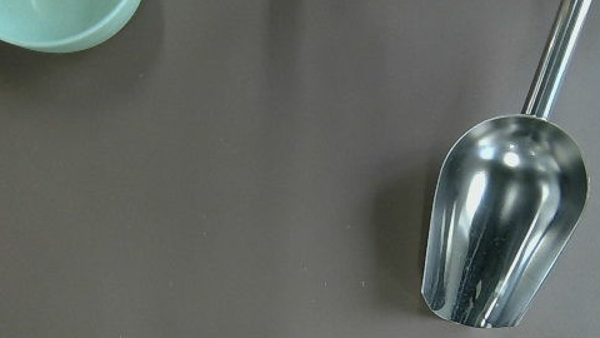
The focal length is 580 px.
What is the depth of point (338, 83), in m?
0.425
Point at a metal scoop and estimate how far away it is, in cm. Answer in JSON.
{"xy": [511, 189], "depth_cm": 39.8}
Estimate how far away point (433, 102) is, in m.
0.422
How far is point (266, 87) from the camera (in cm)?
42.6
